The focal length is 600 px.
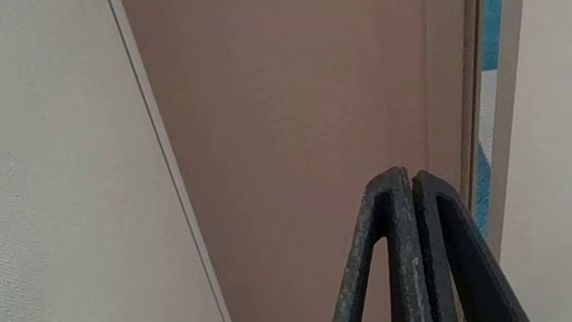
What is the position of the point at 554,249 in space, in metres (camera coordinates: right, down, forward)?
(0.277, 0.089, 0.596)

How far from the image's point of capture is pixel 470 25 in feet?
1.767

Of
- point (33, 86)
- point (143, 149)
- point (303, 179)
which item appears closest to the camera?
point (33, 86)

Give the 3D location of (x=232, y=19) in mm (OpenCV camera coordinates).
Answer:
(-45, -123, 554)

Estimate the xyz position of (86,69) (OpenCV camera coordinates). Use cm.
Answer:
(-11.8, -5.5, 39.0)

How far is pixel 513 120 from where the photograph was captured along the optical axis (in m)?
0.504

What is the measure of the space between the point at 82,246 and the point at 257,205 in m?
0.350

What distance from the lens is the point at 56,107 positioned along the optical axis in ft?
1.127

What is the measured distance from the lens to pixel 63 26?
366mm

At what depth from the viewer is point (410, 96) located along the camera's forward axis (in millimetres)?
598

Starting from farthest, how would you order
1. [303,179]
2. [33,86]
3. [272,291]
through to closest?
[272,291] → [303,179] → [33,86]

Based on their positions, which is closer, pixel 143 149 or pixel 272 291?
pixel 143 149

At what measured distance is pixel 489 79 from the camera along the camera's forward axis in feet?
1.817

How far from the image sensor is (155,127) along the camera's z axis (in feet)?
1.657

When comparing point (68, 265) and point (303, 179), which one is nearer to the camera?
point (68, 265)

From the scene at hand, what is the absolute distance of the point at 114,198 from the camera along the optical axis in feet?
1.320

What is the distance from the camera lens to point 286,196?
678mm

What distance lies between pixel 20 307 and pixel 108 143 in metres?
0.149

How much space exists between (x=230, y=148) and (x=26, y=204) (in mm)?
348

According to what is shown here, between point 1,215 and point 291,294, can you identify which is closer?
point 1,215

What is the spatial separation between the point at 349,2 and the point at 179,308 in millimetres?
297

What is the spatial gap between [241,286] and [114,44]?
1.342ft

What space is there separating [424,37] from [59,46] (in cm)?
32.5
